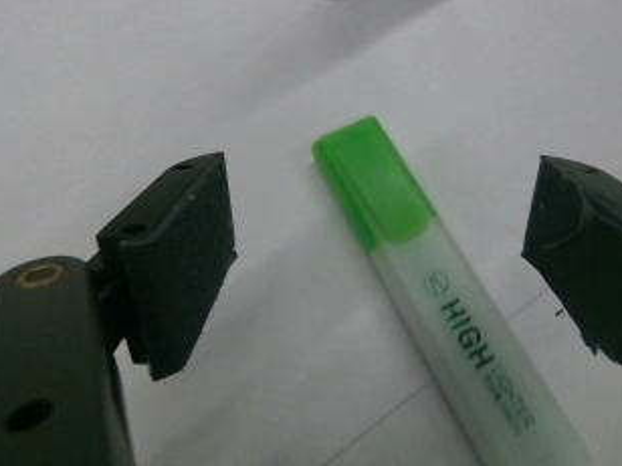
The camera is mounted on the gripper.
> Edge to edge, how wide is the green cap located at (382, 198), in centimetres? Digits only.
2.3
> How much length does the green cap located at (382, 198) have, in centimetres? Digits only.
4.0
